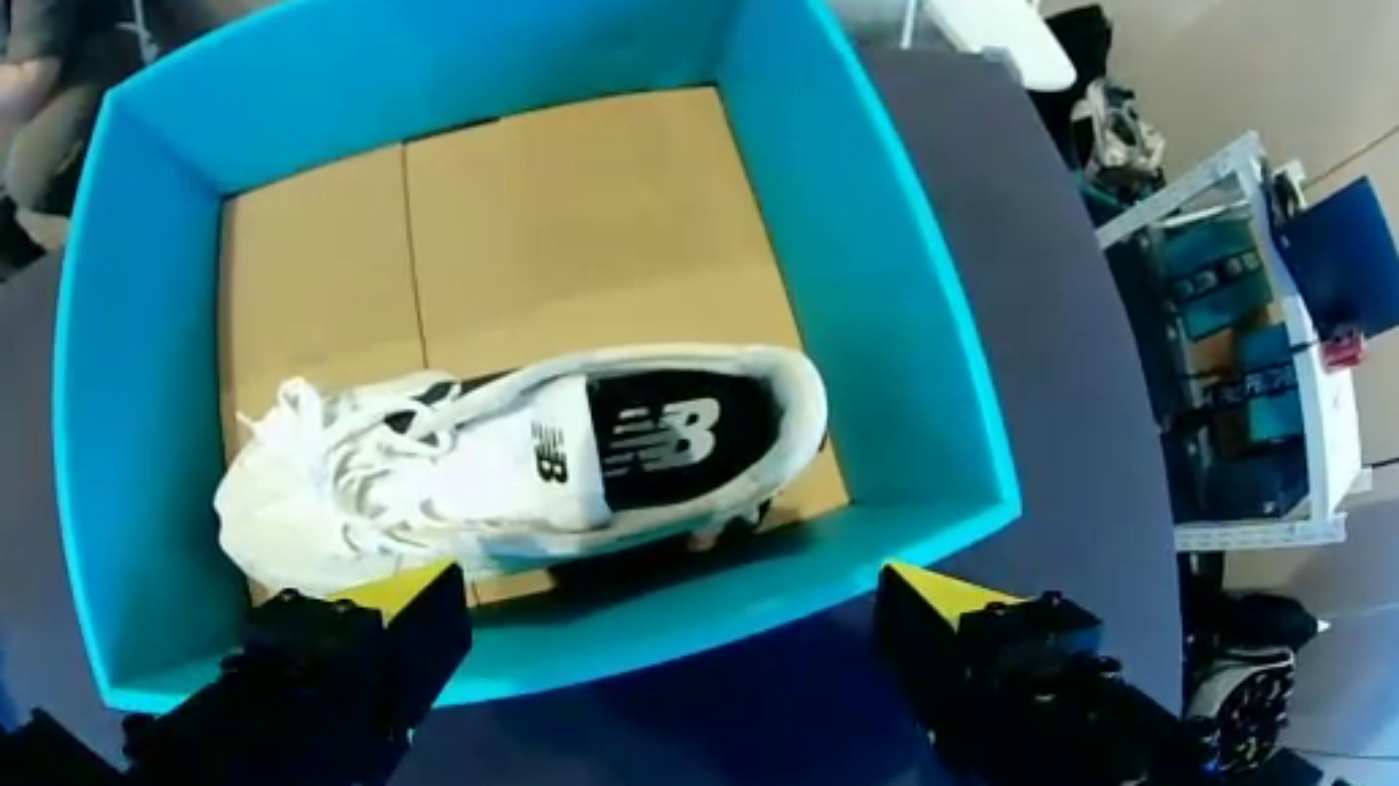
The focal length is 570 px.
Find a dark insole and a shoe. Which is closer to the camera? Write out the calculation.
Dark insole: at (679, 429), depth ≈ 25.8 cm
Shoe: at (589, 453), depth ≈ 18.7 cm
Comparison: 18.7 < 25.8
Closer: shoe
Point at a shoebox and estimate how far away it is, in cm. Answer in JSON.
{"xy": [505, 42], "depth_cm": 26.7}
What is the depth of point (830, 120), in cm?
23.6
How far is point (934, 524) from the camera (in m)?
0.189
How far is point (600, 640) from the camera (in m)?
0.162
